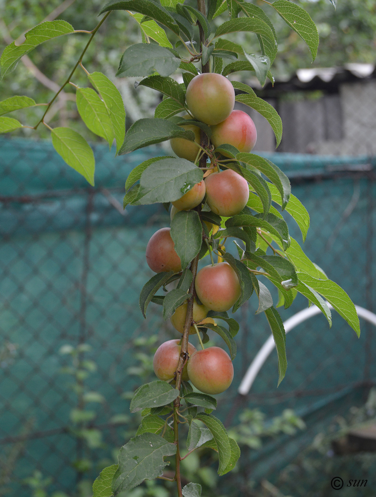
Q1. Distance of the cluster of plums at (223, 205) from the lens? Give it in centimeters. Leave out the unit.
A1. 50.7

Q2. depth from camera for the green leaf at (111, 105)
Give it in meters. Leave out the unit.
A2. 0.623

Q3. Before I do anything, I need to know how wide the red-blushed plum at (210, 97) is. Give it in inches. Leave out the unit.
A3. 1.5

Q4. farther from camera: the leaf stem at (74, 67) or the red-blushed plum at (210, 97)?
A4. leaf stem

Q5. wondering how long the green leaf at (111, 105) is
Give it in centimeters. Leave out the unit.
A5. 7.4

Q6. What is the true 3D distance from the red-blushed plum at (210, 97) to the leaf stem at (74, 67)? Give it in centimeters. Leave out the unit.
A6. 15.4

